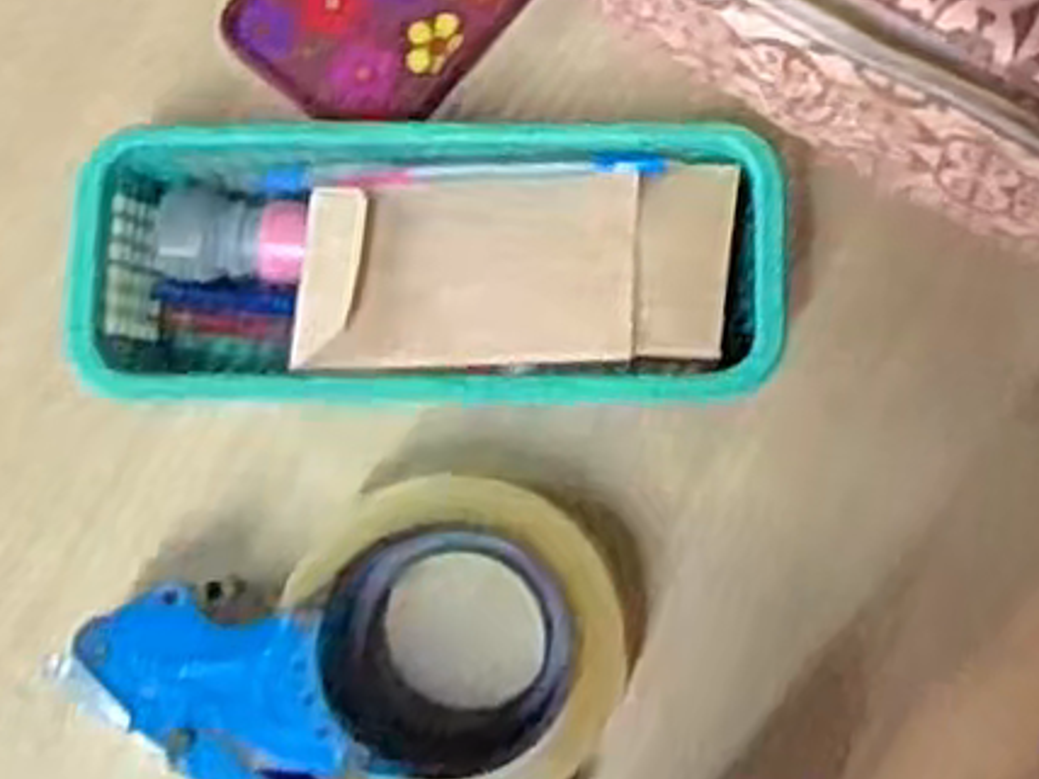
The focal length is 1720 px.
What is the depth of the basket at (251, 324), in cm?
56.7
